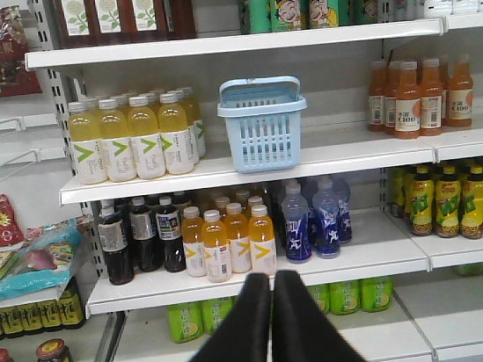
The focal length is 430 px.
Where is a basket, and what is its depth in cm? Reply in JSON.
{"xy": [262, 126], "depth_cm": 86.5}
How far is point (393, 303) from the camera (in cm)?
141.7
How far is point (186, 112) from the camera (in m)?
0.936
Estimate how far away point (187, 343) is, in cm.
117.8
